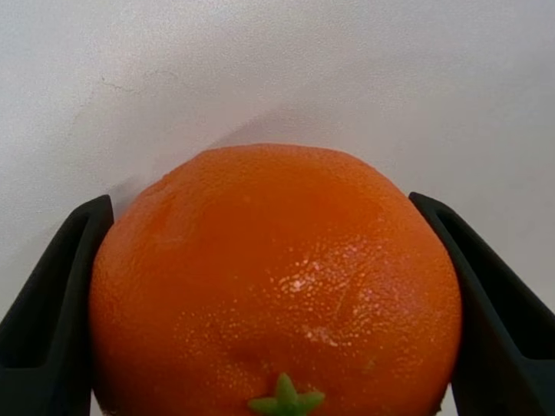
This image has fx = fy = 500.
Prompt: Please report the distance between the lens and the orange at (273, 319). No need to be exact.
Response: 7 cm

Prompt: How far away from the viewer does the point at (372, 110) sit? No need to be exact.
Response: 14 cm

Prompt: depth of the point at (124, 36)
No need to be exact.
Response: 12 cm

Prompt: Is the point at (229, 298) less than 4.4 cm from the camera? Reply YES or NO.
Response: NO

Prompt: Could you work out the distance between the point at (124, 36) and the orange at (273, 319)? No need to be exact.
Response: 9 cm

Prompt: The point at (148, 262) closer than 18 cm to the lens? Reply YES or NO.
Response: YES

